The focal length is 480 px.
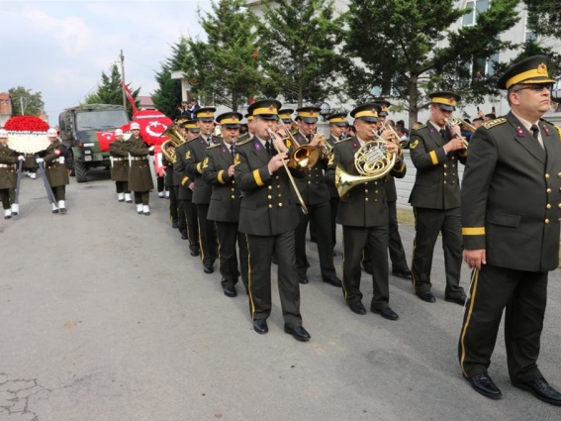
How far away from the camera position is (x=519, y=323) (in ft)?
11.5

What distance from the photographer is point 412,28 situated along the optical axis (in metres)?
12.6

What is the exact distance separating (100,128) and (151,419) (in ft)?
53.8

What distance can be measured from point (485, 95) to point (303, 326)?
1155 centimetres

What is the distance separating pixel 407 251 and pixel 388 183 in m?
1.82

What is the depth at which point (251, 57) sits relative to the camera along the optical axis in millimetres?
21588

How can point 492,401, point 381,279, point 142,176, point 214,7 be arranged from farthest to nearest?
point 214,7, point 142,176, point 381,279, point 492,401

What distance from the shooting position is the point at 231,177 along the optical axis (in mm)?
5482

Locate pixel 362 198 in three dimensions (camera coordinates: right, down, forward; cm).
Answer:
(83, -12, 490)

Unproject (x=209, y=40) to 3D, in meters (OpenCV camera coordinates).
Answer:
(-3.92, -9.37, 26.44)

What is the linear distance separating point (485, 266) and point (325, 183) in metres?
3.24

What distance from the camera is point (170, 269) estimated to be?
6772 mm

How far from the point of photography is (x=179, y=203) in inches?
356

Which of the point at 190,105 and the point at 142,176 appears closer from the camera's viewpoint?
the point at 142,176

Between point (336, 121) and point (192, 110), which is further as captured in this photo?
point (192, 110)

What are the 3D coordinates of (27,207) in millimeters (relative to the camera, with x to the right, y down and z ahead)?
(-6436, -75, 12118)

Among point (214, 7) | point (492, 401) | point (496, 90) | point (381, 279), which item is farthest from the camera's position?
point (214, 7)

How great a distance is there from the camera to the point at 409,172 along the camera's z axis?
10997mm

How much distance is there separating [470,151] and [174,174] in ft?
19.8

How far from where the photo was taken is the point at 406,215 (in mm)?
10179

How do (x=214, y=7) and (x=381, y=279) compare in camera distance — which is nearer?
(x=381, y=279)

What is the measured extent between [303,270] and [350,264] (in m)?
1.37

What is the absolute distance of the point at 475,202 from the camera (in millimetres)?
3332
